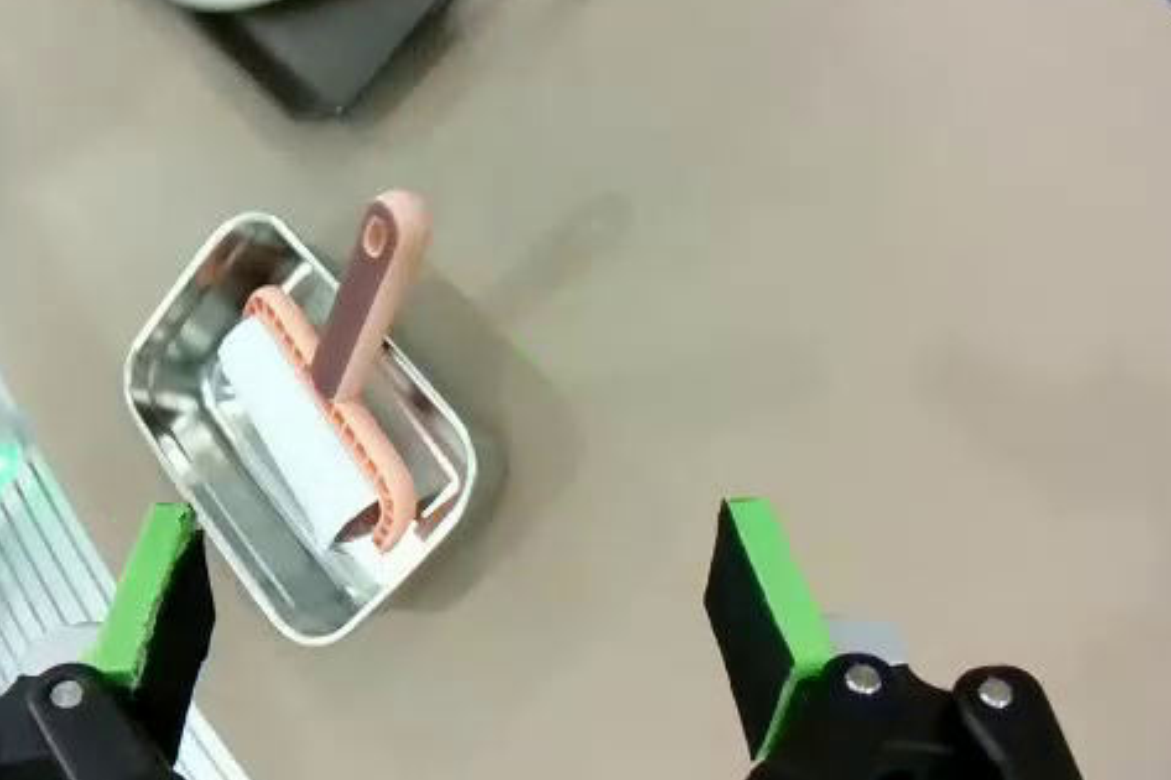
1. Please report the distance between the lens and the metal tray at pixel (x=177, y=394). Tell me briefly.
0.454 m or so.
